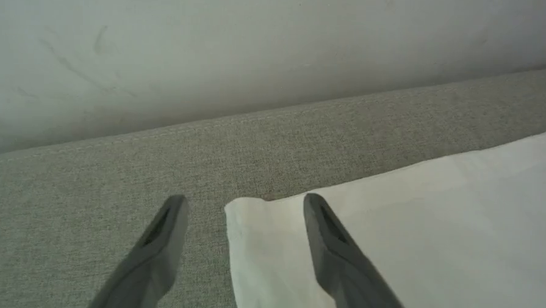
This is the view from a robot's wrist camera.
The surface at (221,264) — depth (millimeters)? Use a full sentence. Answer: Looking through the camera, the surface at (221,264) is about 167 millimeters away.
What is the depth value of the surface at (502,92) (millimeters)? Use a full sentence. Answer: In camera coordinates, the surface at (502,92) has a depth of 243 millimeters.
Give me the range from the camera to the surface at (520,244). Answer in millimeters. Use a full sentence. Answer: From the viewpoint of this photo, the surface at (520,244) is 171 millimeters away.
